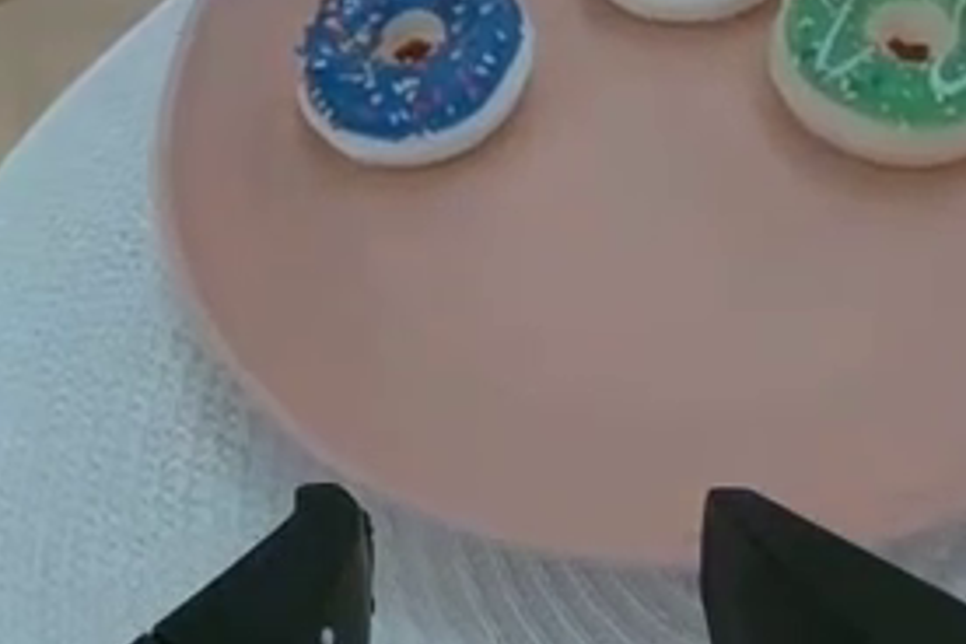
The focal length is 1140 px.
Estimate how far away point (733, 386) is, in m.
0.197
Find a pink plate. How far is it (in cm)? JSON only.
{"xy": [610, 316], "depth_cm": 20.8}
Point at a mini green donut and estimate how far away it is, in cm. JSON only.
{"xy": [911, 29], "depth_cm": 21.3}
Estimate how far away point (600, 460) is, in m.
0.192
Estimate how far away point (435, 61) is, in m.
0.226
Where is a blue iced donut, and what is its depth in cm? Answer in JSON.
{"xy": [414, 36], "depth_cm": 23.2}
